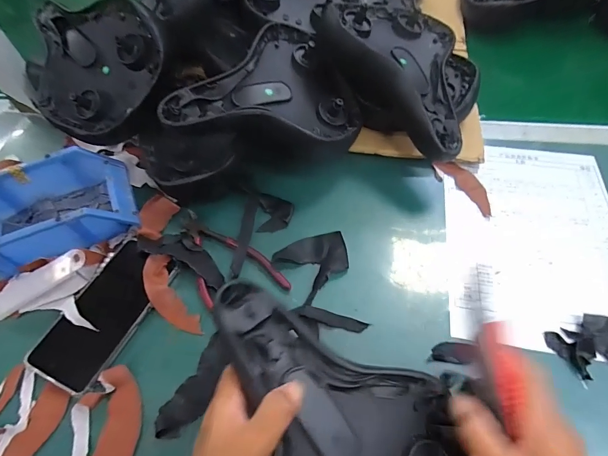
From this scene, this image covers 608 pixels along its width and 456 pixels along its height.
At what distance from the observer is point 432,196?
47.7cm

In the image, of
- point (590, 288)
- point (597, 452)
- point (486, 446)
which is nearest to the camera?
point (486, 446)

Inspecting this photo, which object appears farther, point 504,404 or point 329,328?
point 329,328

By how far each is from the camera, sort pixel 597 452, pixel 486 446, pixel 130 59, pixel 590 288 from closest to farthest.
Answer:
pixel 486 446 → pixel 597 452 → pixel 590 288 → pixel 130 59

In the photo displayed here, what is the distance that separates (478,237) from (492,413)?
24.5cm

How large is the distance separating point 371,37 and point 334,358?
0.408m

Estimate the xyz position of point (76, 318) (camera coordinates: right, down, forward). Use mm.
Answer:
(-244, 97, 379)

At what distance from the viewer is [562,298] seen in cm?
39.2

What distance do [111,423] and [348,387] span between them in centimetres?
23.7

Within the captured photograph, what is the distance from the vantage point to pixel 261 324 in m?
0.280

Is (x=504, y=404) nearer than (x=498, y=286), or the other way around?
(x=504, y=404)

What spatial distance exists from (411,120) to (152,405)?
42.7 cm

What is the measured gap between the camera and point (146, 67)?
45.7 cm

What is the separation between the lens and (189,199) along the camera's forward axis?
48.3 centimetres

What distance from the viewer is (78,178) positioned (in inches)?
18.70

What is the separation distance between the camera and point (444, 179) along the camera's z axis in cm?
49.1

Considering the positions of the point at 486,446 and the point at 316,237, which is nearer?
the point at 486,446

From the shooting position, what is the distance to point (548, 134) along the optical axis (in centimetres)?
53.3

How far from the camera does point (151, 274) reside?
406 millimetres

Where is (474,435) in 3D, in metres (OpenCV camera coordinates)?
(0.113, 0.138, 0.235)

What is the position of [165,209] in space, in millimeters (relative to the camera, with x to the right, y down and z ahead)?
(-185, -25, 471)

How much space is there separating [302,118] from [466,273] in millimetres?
274

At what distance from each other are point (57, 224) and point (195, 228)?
14.6 centimetres
